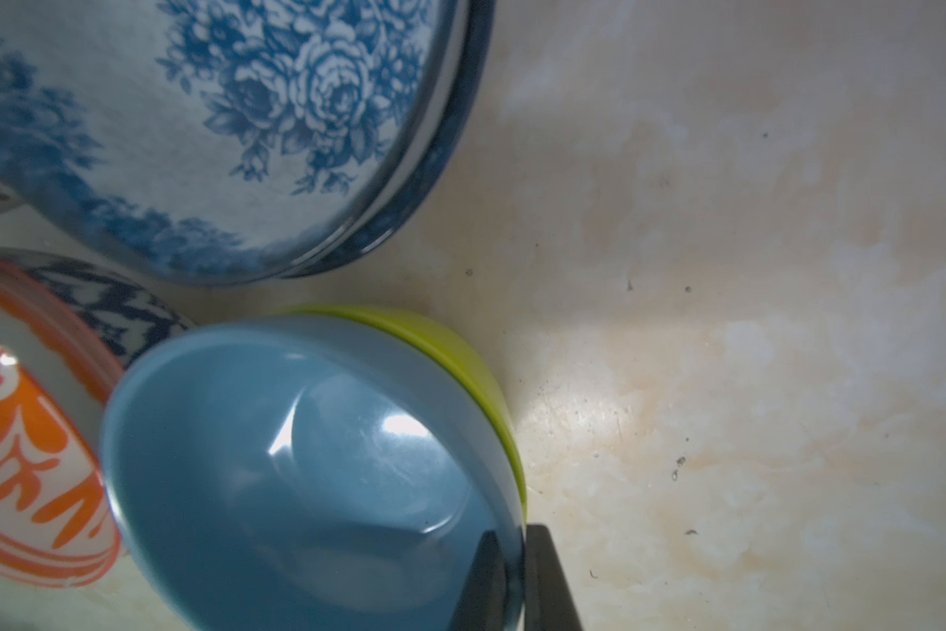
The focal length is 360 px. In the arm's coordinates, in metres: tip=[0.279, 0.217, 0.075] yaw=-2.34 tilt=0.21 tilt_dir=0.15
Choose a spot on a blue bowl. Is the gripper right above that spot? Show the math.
Blue bowl: at (288, 463)
Spot straight below the gripper: (534, 401)
Offset right in the image ≈ -0.082 m
Offset up in the image ≈ -0.006 m
Image right, in the arm's axes = (cos(yaw), sin(yaw)) = (cos(-2.34), sin(-2.34)) = (-0.696, -0.718)
Image up, in the arm's axes = (-sin(yaw), cos(yaw)) = (0.718, -0.696)
Move = offset right × image right + offset up × image up = -0.082 × (-0.696, -0.718) + (-0.006) × (0.718, -0.696) = (0.053, 0.063) m
New position = tip + move = (0.279, 0.217) + (0.053, 0.063) = (0.332, 0.280) m
Length of the move = √(0.053² + 0.063²) = 0.082 m
Lined up (within 0.02 m)? 0.082 ≥ 0.02, so no
